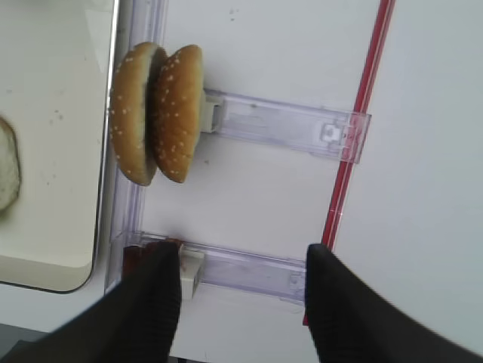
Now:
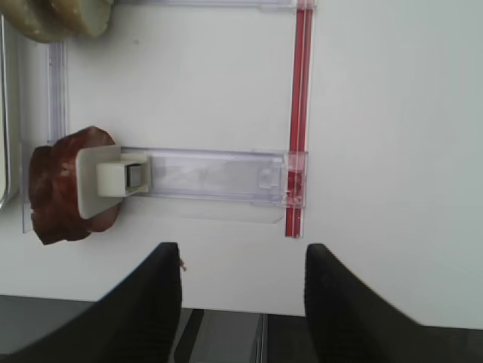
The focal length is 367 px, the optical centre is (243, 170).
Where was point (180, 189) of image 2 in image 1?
[226, 278]
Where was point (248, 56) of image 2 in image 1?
[296, 187]
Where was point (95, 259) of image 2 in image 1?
hidden
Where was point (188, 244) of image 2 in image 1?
[225, 319]
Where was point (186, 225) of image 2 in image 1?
[226, 305]
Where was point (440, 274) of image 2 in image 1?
out of view
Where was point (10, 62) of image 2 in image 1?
[104, 173]
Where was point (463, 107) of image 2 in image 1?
[457, 250]
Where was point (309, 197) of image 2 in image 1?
hidden
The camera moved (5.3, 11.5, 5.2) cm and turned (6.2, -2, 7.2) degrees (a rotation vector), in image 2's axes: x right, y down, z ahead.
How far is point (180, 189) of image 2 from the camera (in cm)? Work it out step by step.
In image 1: (226, 278)
Lens distortion: small
Corrected for the turn = (226, 278) rotated by (-6.2, 2, -7.2) degrees = (255, 323)
Parallax in y = 323 - 189 = 134 px
Pixels from centre = 323 - 170 = 153 px
Depth = (focal length · move down - pixels from centre · move ahead) / parallax = (367 · 11.5 - 153 · 5.2) / 134 = (4220.5 - 795.6) / 134 = 3424.9 / 134 = 25.6 cm
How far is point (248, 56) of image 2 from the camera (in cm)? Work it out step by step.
In image 1: (296, 187)
Lens distortion: small
Corrected for the turn = (296, 187) rotated by (-6.2, 2, -7.2) degrees = (314, 220)
Parallax in y = 220 - 56 = 164 px
Pixels from centre = 220 - 170 = 50 px
Depth = (focal length · move down - pixels from centre · move ahead) / parallax = (367 · 11.5 - 50 · 5.2) / 164 = (4220.5 - 260) / 164 = 3960.5 / 164 = 24.1 cm
